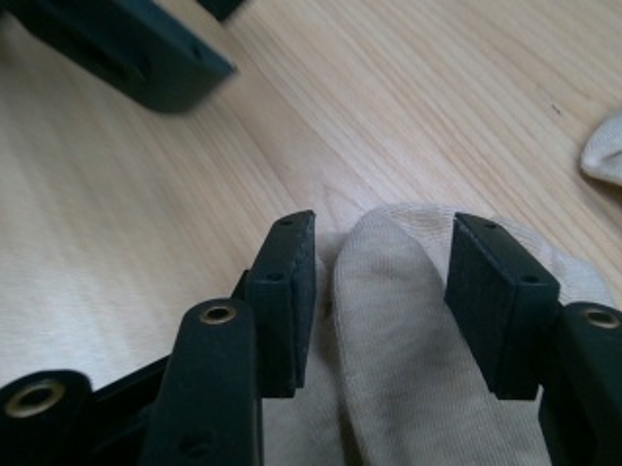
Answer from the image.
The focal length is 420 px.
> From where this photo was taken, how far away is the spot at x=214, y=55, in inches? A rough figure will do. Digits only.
4
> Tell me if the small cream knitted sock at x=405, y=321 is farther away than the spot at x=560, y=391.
yep
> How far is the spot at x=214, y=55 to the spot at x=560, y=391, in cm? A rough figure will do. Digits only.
10
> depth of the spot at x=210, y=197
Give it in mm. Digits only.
136
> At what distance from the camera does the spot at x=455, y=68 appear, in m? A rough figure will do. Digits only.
0.18
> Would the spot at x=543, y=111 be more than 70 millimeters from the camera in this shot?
yep
